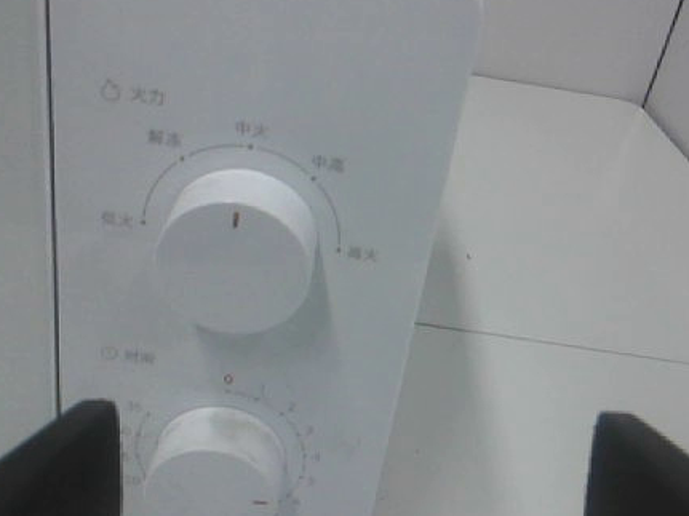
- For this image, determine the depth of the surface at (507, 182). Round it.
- 0.70 m
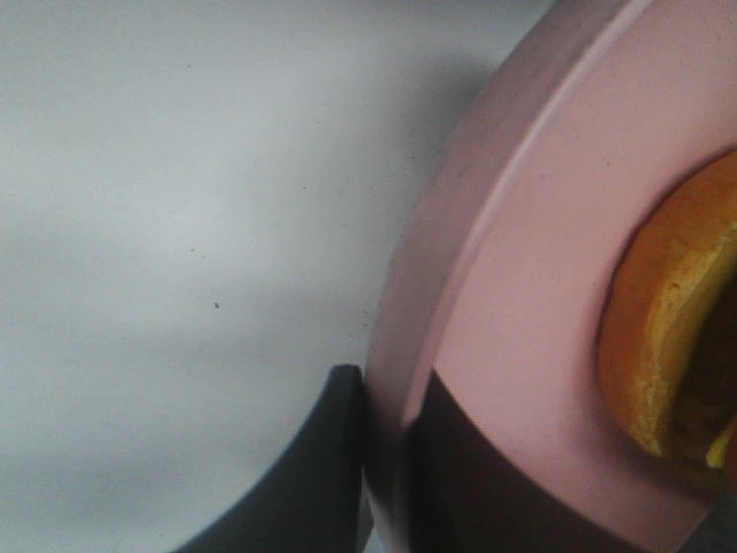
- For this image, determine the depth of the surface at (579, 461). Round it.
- 0.16 m
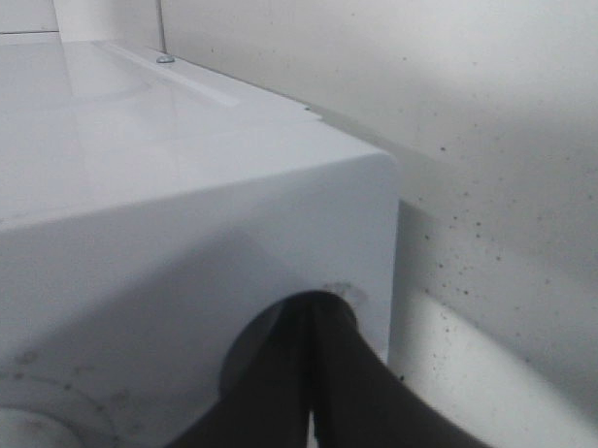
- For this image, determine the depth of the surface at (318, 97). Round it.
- 0.16 m
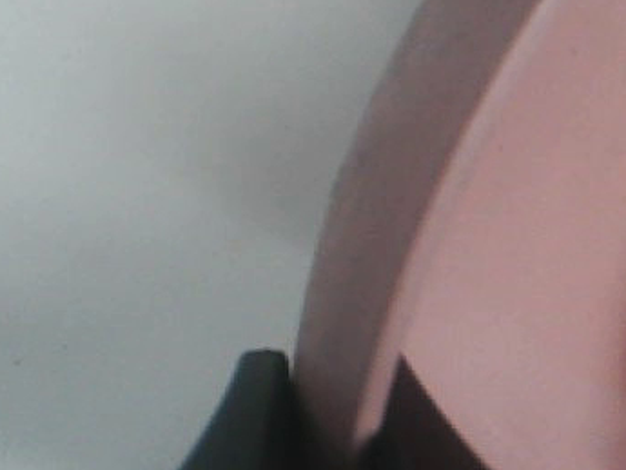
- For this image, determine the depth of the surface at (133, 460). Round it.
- 0.27 m
